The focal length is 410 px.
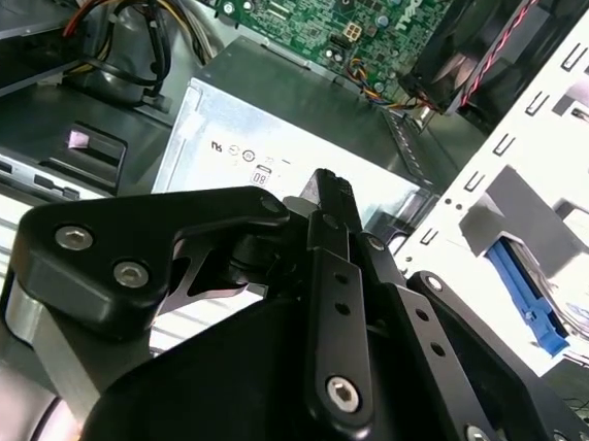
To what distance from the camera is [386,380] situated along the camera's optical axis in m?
0.078

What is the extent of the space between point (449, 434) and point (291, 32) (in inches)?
12.09

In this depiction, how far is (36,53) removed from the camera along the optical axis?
26.6 centimetres

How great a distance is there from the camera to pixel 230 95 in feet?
0.653

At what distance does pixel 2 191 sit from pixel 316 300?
0.215 m

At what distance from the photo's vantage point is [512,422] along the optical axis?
0.083 metres

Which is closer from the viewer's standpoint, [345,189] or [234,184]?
[345,189]

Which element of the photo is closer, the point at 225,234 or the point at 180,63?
the point at 225,234

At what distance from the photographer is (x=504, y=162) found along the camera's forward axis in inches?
7.66

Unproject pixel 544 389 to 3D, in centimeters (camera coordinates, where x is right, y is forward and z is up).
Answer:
(5.4, 8.7, -3.7)

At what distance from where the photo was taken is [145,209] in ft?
0.294

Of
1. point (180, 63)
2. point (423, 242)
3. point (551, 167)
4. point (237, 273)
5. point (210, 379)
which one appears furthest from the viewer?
point (551, 167)

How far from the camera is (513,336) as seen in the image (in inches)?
19.66

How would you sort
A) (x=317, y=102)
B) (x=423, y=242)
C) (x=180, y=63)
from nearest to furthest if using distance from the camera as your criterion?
1. (x=423, y=242)
2. (x=317, y=102)
3. (x=180, y=63)

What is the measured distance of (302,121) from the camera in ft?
0.716

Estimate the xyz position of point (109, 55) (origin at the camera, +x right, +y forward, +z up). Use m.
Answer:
(-0.151, 0.333, 0.136)

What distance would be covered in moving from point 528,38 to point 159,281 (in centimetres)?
18.9

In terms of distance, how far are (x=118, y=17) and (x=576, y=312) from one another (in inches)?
16.54

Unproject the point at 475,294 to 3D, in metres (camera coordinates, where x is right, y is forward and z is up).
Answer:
(0.207, 0.465, -0.085)

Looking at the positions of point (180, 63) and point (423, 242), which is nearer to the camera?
point (423, 242)

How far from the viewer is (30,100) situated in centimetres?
29.0

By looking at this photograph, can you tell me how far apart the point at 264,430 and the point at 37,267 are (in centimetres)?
4.6

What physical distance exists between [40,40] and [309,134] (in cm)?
19.6
